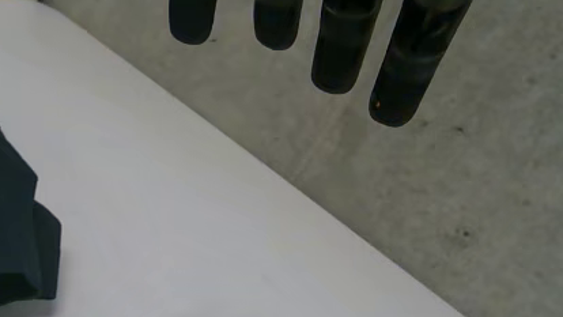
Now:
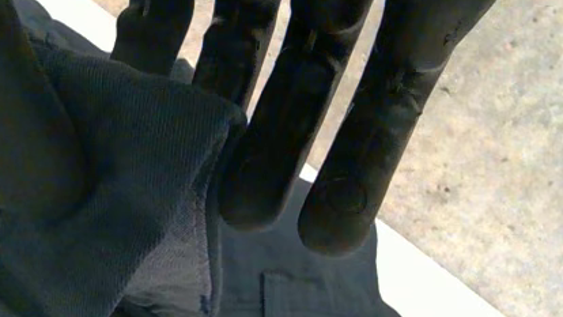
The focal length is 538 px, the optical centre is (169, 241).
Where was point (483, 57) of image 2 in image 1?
[498, 96]
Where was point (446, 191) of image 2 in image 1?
[466, 235]
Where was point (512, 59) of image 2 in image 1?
[530, 97]
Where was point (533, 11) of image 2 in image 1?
[551, 47]
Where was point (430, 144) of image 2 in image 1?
[446, 187]
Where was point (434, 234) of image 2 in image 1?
[454, 280]
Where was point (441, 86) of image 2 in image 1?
[455, 125]
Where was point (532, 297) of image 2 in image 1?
out of view
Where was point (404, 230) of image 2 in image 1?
[421, 273]
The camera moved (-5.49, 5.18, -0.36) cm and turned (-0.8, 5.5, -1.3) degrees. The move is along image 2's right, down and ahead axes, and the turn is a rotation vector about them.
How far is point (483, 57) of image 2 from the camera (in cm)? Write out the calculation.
Same point in image 1: (498, 96)
Lens distortion: small
With the camera's turn undone = (498, 96) rotated by (0.8, -5.5, 1.3) degrees = (435, 102)
Disparity in x = 435 − 483 = -48 px
Pixels from centre = 435 − 169 = 266 px
Depth = (focal length × move right − pixels from centre × move ahead) / disparity = (538 × (-5.49) − 266 × (-0.36)) / (-48) = (-2953.62 − (-95.76)) / (-48) = -2857.86 / (-48) = 59.5 cm
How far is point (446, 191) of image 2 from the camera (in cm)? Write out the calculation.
Same point in image 1: (466, 235)
Lens distortion: small
With the camera's turn undone = (466, 235) rotated by (0.8, -5.5, 1.3) degrees = (402, 234)
Disparity in x = 402 − 446 = -44 px
Pixels from centre = 402 − 169 = 233 px
Depth = (focal length × move right − pixels from centre × move ahead) / disparity = (538 × (-5.49) − 233 × (-0.36)) / (-44) = (-2953.62 − (-83.88)) / (-44) = -2869.74 / (-44) = 65.2 cm
